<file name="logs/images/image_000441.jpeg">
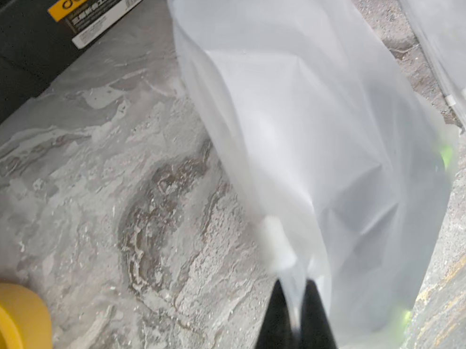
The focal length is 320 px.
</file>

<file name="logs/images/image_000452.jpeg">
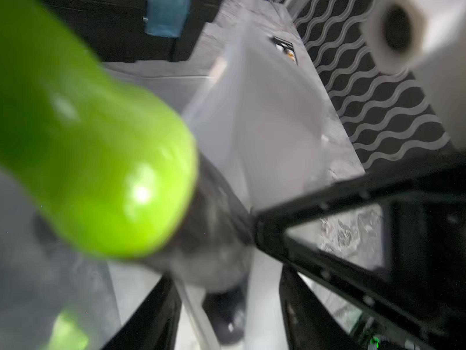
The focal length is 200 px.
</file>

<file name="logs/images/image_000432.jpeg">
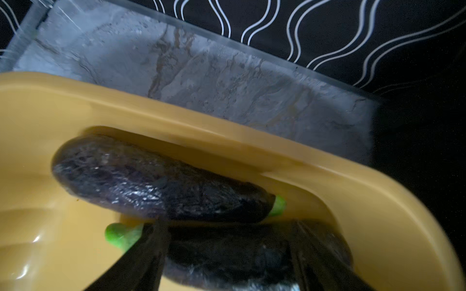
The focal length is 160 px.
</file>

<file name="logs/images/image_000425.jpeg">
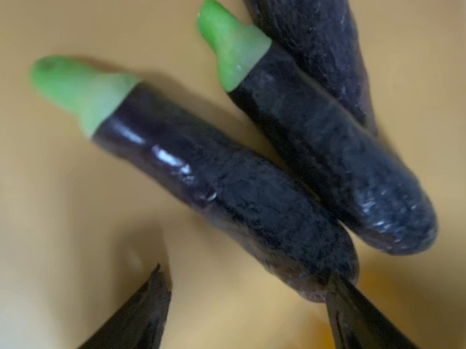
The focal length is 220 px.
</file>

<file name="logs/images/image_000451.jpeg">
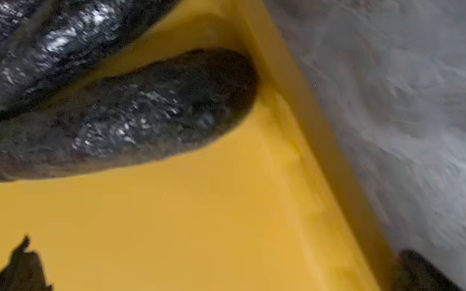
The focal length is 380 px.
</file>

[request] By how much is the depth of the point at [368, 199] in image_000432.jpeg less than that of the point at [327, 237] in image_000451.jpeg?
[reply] 3.6 inches
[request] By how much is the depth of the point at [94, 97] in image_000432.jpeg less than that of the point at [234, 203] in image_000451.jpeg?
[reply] 4.5 inches
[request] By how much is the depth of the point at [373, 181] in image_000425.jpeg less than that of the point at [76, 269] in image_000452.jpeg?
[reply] 4.7 inches
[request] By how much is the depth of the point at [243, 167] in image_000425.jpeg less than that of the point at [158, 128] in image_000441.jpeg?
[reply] 9.5 inches
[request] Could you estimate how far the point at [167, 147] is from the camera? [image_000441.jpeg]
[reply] Approximately 12.7 inches
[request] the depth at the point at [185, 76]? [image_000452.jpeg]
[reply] Approximately 12.5 inches
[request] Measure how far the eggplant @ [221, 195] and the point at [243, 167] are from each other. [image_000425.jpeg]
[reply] Approximately 0.5 inches
